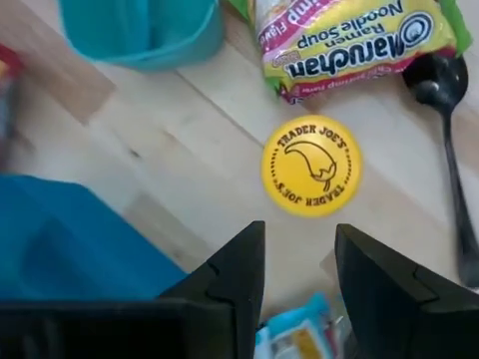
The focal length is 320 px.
If I wanted my jaws lined up with the black spoon, how far would I slide sideways in cm? Tell me briefly.
10.4 cm to the right, more or less.
For the fingers to point straight at the shrimp ramen packet at <334, 43>, how much horizontal and vertical travel is needed in cm? Reply in plain English.
2.9 cm to the right and 6.6 cm up in the tool frame.
Would the gripper still be short of the black spoon after advancing 30 cm in the direction it points? (yes/no)
no
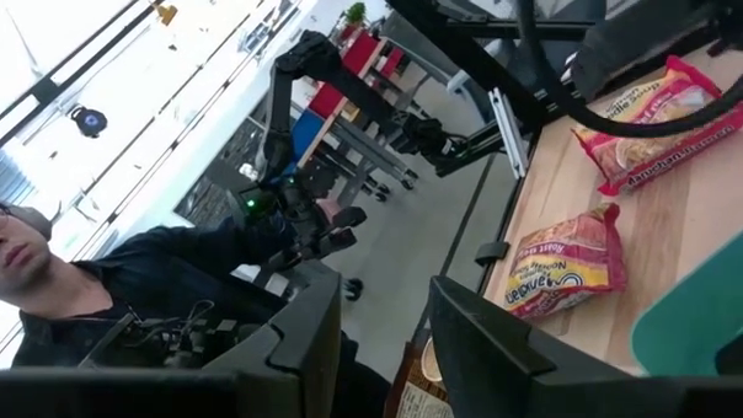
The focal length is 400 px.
If I wanted my jaws lined up with the teal bin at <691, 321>, how far would I slide sideways in cm? Tell me briefly.
22.7 cm to the right, more or less.
Would the gripper still be short of the teal bin after advancing 9 cm in the direction it points? (yes/no)
yes
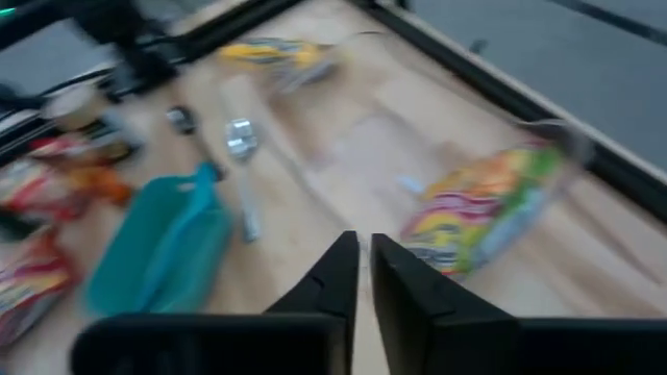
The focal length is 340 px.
If I wanted my jaws lined up with the packet at <483, 204>, how far would I slide sideways in cm? Tell me briefly.
8.8 cm to the right, more or less.
Would the gripper still be short of the packet at <483, 204> after advancing 4.6 cm in the direction it points? (yes/no)
yes
